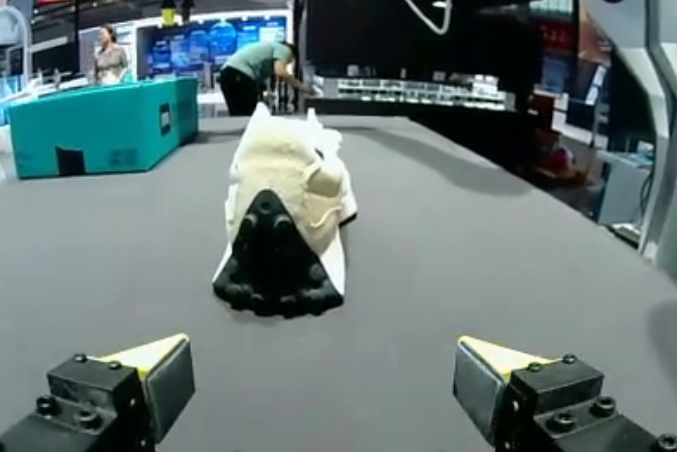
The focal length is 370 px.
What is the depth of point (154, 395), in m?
0.073
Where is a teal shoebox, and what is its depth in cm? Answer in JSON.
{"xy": [94, 130], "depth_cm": 48.5}
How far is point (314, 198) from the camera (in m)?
0.224
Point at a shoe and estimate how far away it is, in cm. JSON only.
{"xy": [290, 203], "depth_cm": 21.2}
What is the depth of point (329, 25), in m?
2.418
